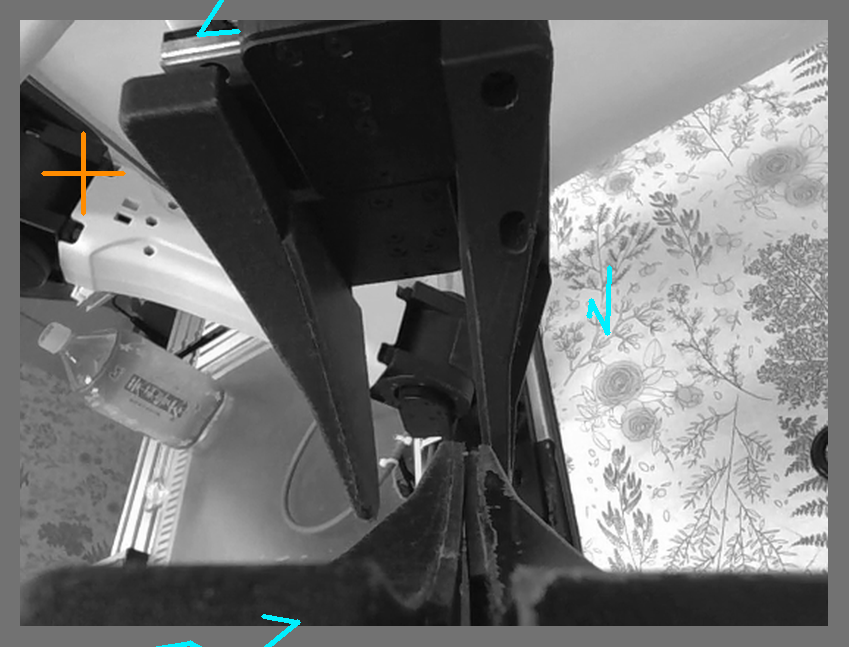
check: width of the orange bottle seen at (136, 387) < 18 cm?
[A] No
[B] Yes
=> [B]
